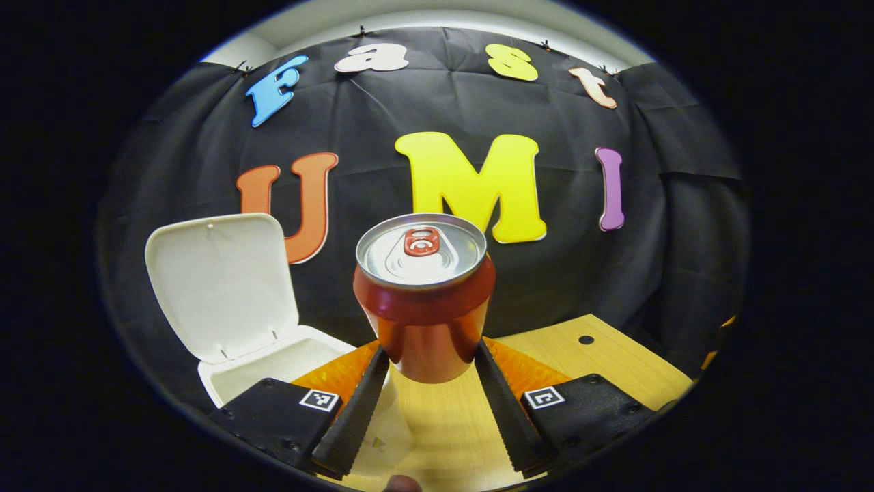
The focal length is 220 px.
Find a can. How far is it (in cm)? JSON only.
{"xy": [423, 282], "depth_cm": 7.3}
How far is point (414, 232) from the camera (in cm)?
9.3
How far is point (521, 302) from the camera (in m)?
0.527
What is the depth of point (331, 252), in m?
0.454
